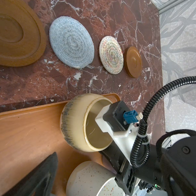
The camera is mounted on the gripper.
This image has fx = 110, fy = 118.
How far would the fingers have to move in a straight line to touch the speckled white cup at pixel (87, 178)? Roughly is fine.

About 15 centimeters straight-line.

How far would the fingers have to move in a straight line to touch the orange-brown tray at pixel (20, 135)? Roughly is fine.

About 17 centimeters straight-line.

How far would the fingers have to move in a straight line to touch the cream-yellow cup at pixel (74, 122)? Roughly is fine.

About 9 centimeters straight-line.

